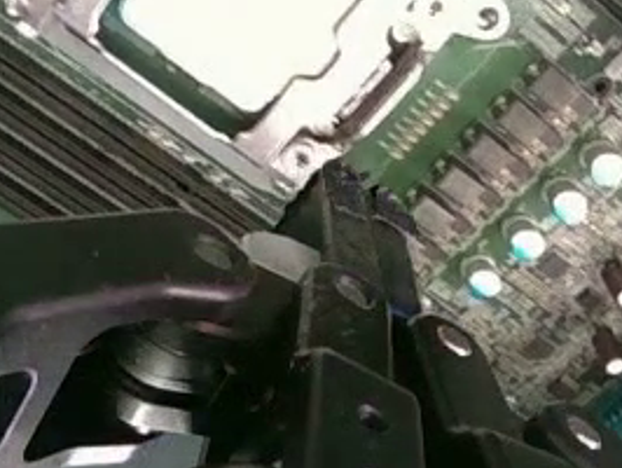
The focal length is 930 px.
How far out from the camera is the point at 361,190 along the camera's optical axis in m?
0.157

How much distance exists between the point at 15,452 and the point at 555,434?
0.063 m

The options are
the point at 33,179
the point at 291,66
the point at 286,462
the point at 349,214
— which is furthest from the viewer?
the point at 33,179

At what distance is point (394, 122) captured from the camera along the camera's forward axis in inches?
8.77

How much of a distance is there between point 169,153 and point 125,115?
0.014 meters

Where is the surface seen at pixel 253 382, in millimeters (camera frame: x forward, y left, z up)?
(111, 7, -18)

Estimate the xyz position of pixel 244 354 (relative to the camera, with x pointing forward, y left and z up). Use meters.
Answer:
(0.111, 0.008, -0.014)

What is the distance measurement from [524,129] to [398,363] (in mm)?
111

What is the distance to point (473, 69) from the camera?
0.215 metres

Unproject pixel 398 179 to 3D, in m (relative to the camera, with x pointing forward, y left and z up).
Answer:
(0.230, -0.021, 0.013)

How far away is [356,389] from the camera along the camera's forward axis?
0.310ft

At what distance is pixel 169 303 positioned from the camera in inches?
3.98

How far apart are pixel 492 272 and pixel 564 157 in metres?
0.033

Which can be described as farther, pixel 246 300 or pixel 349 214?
pixel 349 214

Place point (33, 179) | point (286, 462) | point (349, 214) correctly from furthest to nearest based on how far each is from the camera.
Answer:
point (33, 179) > point (349, 214) > point (286, 462)

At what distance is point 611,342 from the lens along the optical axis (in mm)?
247

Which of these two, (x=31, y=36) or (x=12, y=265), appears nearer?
(x=12, y=265)

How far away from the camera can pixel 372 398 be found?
9.5 cm

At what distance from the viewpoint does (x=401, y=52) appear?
0.700ft

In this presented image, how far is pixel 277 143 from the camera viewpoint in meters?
0.218

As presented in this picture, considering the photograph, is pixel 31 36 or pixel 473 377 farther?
pixel 31 36
